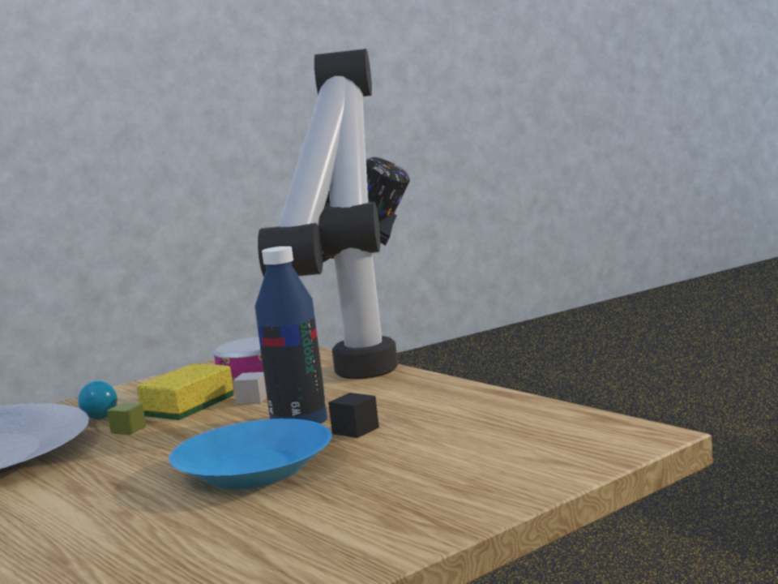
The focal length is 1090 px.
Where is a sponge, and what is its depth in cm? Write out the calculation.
Pixel: (185, 391)
Opposite edges: (143, 408), (230, 373)
Size in the image = √((230 − 143)² + (408 − 373)²) = 94 px
Physical size ≈ 10.6 cm
Distance = focal length × physical size ÷ size in the image = 1090 × 10.6 ÷ 94 = 122.9 cm
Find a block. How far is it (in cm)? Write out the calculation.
Pixel: (126, 418)
Opposite edges: (108, 421), (144, 415)
Size in the image = √((144 − 108)² + (421 − 415)²) = 36 px
Physical size ≈ 3.7 cm
Distance = focal length × physical size ÷ size in the image = 1090 × 3.7 ÷ 36 = 112.0 cm
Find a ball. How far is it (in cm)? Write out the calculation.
Pixel: (97, 399)
Opposite edges: (85, 411), (110, 384)
Size in the image = √((110 − 85)² + (411 − 384)²) = 37 px
Physical size ≈ 4.0 cm
Distance = focal length × physical size ÷ size in the image = 1090 × 4.0 ÷ 37 = 117.8 cm
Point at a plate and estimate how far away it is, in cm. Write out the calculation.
Pixel: (250, 452)
Opposite edges: (175, 467), (329, 441)
Size in the image = √((329 − 175)² + (467 − 441)²) = 156 px
Physical size ≈ 14.1 cm
Distance = focal length × physical size ÷ size in the image = 1090 × 14.1 ÷ 156 = 98.5 cm
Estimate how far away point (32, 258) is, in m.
3.676
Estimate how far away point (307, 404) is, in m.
1.118
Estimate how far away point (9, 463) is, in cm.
110.3
